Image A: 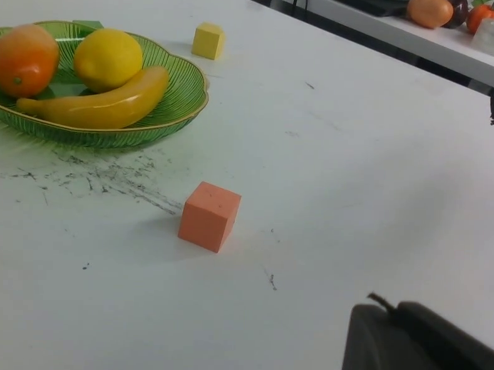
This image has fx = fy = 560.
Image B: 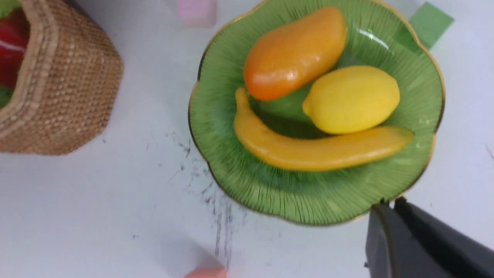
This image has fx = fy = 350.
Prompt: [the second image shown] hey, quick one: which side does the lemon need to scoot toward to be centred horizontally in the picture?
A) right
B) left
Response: B

